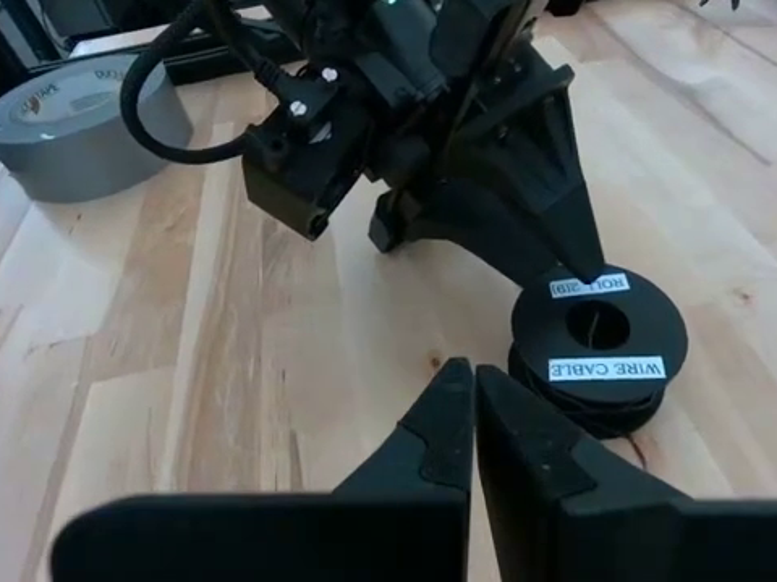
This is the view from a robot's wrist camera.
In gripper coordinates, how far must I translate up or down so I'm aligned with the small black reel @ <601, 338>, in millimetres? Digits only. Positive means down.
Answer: 36
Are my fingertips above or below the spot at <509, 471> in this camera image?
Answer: Above.
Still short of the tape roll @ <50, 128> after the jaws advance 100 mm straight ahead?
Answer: Yes.
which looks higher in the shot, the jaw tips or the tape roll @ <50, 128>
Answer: The tape roll @ <50, 128>.
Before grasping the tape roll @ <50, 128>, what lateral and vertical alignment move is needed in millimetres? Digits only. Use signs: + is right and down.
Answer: (-263, -38)
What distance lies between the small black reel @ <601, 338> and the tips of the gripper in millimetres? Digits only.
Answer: 120
